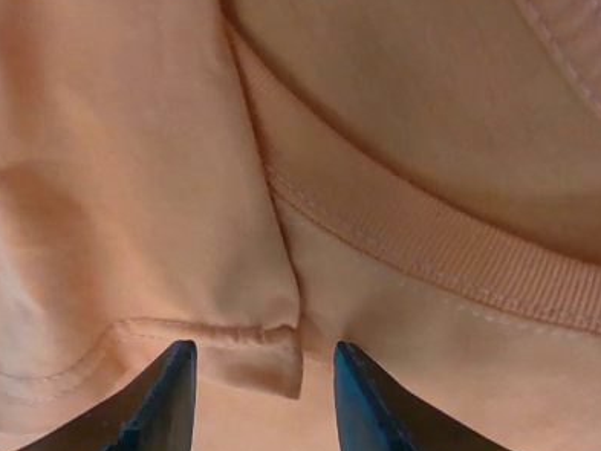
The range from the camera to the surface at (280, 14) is 11.5 centimeters.
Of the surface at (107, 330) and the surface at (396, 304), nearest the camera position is the surface at (396, 304).
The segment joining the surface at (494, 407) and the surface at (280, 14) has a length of 9.9 centimeters.
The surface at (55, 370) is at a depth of 16.3 centimeters.
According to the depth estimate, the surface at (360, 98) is 11.7 centimeters from the camera.
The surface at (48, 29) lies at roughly 13.3 centimeters from the camera.
